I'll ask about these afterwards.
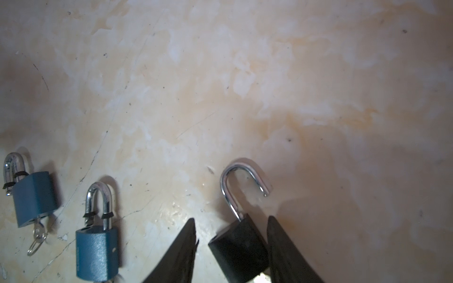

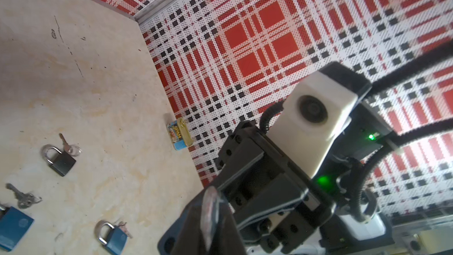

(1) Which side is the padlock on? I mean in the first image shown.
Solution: left
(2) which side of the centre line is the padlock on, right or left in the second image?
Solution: left
